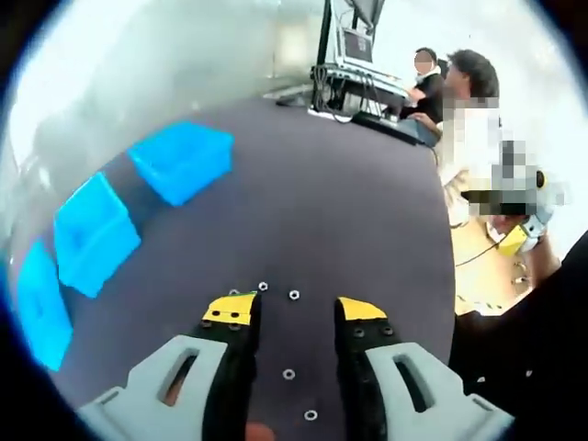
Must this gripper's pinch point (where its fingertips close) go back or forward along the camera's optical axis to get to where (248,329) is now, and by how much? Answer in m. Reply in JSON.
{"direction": "back", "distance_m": 0.053}

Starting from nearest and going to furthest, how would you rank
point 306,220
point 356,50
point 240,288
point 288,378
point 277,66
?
1. point 288,378
2. point 240,288
3. point 306,220
4. point 277,66
5. point 356,50

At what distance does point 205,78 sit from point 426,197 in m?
0.687

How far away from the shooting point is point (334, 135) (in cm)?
40.1

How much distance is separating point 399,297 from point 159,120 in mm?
654

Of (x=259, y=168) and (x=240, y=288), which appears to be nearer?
(x=240, y=288)

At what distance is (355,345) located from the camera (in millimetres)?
62

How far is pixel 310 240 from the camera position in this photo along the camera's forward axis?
0.665 ft

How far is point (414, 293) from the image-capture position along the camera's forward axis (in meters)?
0.164

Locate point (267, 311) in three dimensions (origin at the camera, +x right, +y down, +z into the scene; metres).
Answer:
(-0.027, 0.083, 0.146)

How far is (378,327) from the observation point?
0.235 feet

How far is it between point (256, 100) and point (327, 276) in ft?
2.021

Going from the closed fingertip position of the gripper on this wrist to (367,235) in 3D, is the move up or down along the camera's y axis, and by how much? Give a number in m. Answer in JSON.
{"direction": "up", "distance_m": 0.024}

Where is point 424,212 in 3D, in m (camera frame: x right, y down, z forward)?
(0.189, 0.000, 0.252)

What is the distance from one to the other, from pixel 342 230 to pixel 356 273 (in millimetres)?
55

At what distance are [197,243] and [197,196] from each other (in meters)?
0.079

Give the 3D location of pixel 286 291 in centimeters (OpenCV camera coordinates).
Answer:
(-1.2, 6.9, 16.1)

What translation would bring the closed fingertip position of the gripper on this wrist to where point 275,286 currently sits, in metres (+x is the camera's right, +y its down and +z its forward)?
(-0.020, 0.015, 0.039)

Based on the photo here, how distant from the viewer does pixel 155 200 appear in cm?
21.9

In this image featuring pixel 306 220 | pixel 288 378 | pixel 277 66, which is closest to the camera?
pixel 288 378

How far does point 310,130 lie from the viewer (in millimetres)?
403

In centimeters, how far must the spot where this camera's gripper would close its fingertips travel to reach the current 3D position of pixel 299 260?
6.0

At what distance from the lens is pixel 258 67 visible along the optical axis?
0.644 m

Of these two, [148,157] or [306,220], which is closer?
[306,220]

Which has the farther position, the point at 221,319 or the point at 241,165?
the point at 241,165

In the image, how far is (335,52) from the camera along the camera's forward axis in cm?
44.0

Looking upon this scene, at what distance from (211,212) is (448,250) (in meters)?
0.312
